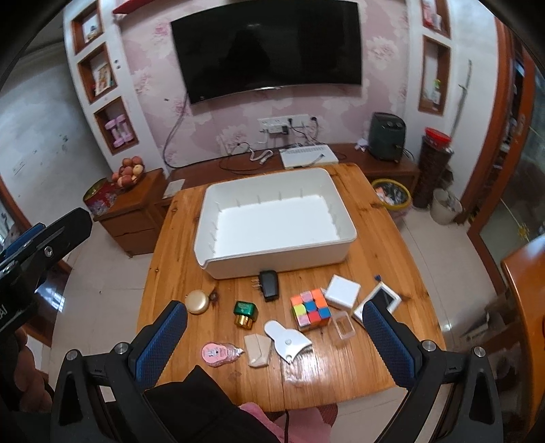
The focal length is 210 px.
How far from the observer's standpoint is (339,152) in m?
1.244

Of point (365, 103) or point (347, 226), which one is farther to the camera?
point (365, 103)

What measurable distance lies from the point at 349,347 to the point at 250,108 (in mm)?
1306

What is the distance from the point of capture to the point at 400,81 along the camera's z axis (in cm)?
92.3

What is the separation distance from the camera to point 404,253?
0.414m

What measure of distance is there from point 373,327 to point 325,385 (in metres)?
0.264

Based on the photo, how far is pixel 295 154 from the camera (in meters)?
1.187

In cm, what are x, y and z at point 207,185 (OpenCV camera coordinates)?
(-22.6, -18.4, 65.9)

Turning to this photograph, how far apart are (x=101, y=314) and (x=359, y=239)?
165.2 centimetres

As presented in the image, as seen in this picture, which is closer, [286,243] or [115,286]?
[286,243]

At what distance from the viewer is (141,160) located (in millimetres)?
1137

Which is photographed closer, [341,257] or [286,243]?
[341,257]

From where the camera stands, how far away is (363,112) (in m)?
1.138

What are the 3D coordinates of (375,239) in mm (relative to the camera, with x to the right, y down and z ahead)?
(228, -4, 448)

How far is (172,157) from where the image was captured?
51.28 inches

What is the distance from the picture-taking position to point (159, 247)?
1.668 feet

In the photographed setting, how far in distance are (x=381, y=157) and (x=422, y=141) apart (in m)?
0.345
